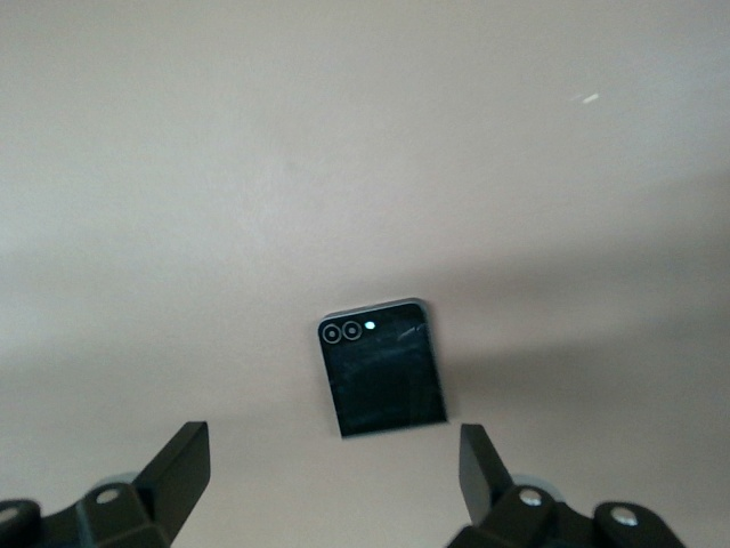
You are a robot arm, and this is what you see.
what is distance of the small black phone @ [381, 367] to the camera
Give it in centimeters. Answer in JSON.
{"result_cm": 29.0}
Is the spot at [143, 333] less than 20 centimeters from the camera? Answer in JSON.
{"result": false}
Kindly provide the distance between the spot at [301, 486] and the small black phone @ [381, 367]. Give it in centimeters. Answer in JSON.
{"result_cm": 11.1}
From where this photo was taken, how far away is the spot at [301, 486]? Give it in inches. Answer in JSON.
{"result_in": 12.5}
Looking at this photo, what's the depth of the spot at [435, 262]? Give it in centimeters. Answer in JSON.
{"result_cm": 28.7}
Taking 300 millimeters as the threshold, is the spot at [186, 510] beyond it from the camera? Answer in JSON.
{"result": false}
